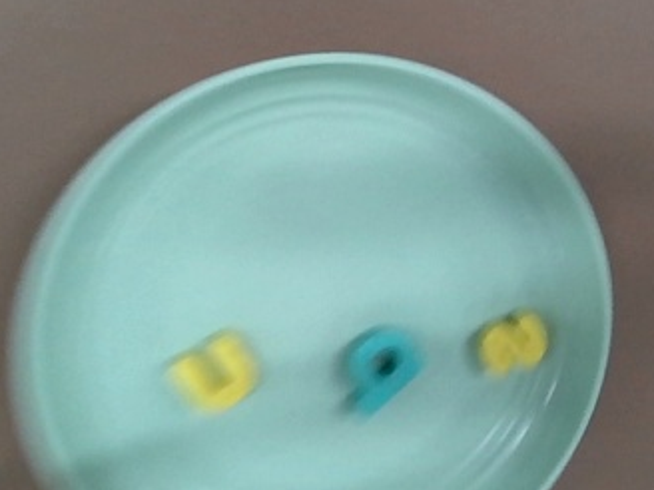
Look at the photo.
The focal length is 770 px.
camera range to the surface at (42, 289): 24 cm.
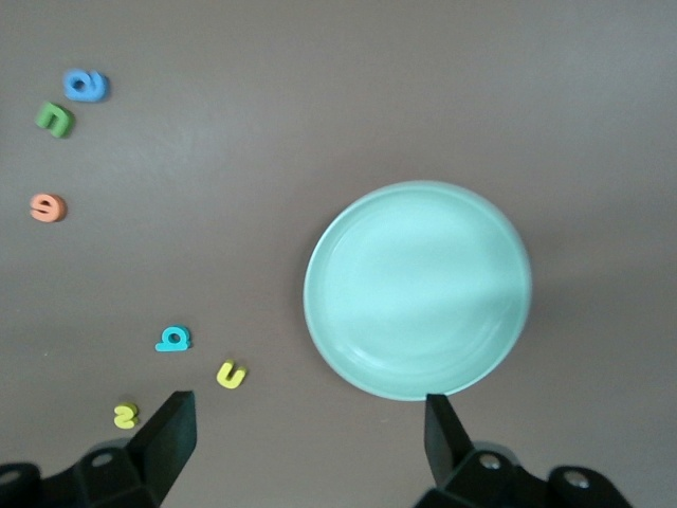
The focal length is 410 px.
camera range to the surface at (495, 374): 40 cm.
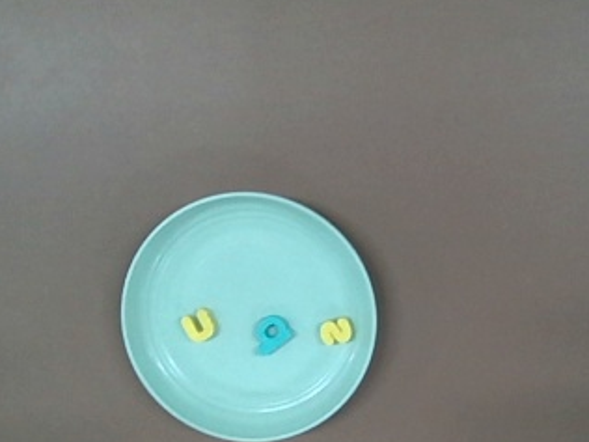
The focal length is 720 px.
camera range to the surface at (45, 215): 59 cm.
